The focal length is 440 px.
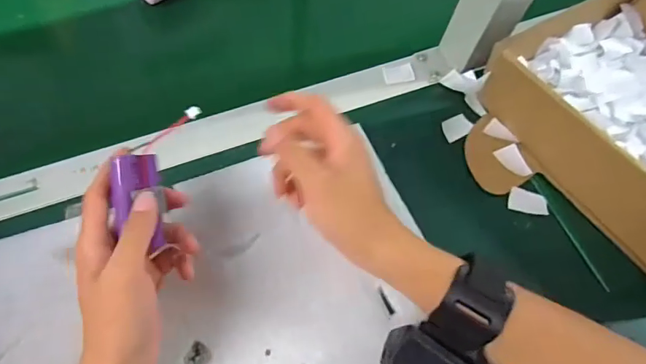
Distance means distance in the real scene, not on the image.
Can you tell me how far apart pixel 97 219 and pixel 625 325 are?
38.4cm

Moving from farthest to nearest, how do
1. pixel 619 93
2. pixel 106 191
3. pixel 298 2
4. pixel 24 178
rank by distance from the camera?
pixel 298 2 > pixel 619 93 > pixel 24 178 > pixel 106 191

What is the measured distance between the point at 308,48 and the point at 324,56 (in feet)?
0.130

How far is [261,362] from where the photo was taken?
0.318 m

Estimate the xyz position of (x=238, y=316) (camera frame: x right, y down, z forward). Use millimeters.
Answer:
(-65, 101, 333)

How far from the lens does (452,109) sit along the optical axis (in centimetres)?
42.9

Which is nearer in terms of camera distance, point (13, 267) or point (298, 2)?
point (13, 267)

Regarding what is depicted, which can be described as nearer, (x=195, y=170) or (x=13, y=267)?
(x=13, y=267)

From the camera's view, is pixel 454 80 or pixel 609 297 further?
pixel 454 80

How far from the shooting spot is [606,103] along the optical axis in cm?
41.4

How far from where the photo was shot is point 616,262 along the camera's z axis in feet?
1.254

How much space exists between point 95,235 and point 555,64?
1.364 ft

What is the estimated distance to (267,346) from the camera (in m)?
0.323

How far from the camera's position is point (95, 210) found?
269mm

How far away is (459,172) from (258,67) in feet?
1.848

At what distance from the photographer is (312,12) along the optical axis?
0.847 m

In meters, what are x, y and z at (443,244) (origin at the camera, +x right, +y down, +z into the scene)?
(0.099, 0.051, 0.393)

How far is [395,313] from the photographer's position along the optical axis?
0.346 meters

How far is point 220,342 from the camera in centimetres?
32.3

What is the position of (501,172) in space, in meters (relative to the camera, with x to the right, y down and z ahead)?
(0.153, -0.010, 0.409)

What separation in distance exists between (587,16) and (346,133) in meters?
0.299

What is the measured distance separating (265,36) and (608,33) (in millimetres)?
563

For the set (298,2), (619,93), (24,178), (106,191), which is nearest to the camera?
(106,191)
